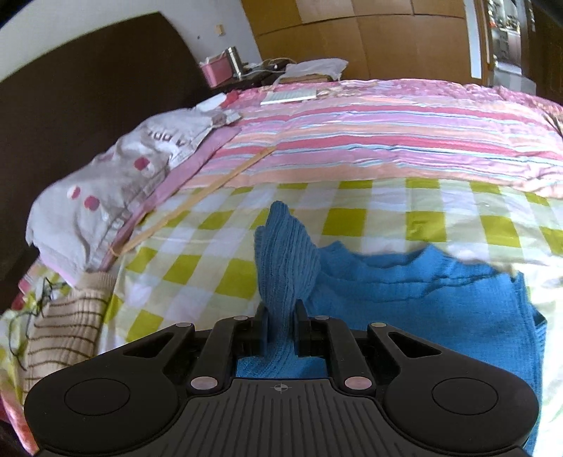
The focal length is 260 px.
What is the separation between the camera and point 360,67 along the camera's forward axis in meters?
1.606

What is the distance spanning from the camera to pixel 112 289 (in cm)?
38.5

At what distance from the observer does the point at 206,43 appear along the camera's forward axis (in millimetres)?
1252

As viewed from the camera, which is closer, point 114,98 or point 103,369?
point 103,369

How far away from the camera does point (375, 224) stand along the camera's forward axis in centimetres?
33.2

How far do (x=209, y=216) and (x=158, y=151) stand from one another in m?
0.299

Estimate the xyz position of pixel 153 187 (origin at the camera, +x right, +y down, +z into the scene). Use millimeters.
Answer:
(-304, -131, 562)

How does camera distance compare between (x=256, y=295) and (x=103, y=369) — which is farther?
(x=256, y=295)

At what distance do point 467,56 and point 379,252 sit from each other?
80.28 inches

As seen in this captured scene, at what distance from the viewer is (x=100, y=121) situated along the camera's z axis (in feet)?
2.380

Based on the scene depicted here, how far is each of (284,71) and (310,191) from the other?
45.75 inches

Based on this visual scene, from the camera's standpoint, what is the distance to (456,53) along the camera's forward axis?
1200mm

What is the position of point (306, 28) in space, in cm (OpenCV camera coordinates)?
(18.6, -162.7, 149.3)

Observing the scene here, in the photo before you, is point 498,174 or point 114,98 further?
point 114,98

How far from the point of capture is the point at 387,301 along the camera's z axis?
24.7cm

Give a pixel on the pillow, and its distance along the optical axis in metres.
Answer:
(105,196), 0.459 metres

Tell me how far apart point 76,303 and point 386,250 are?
0.494m

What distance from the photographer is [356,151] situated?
49.1cm
